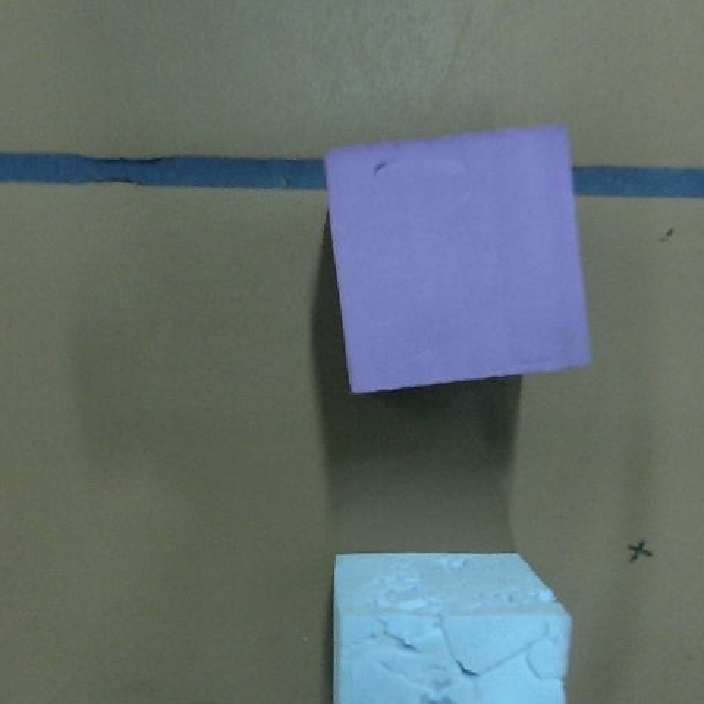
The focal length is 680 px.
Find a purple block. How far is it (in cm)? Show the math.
Pixel: (458, 242)
Endpoints: (445, 138), (470, 379)
Apparent size = sqrt((470 - 445)**2 + (379 - 138)**2) = 242 px
Physical size ~ 6.8 cm
Depth = focal length * physical size / apparent size = 680 * 6.8 / 242 = 19.1 cm
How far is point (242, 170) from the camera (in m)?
0.246
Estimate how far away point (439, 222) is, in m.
0.191
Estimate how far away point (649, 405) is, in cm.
23.8
